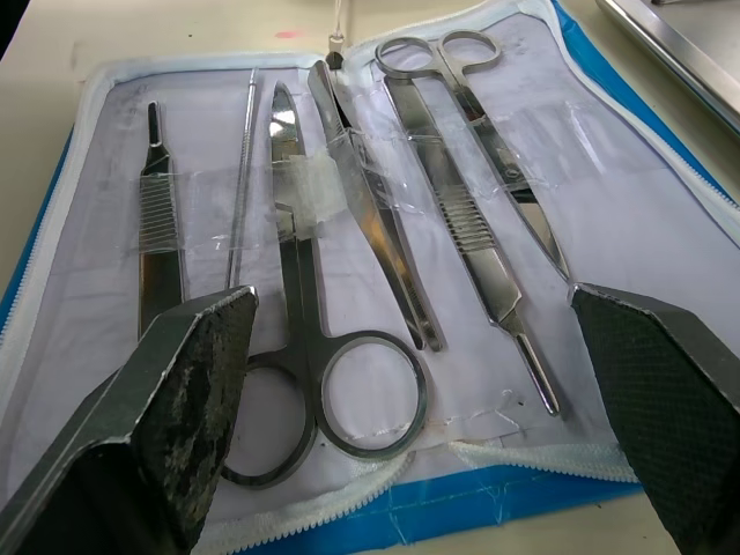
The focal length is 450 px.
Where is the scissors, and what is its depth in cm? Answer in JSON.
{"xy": [309, 355], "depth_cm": 10.0}
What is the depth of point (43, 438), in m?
0.09
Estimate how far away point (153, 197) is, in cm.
12.4
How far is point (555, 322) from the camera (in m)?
0.10
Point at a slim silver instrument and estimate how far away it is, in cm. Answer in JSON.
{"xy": [481, 254], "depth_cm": 11.3}
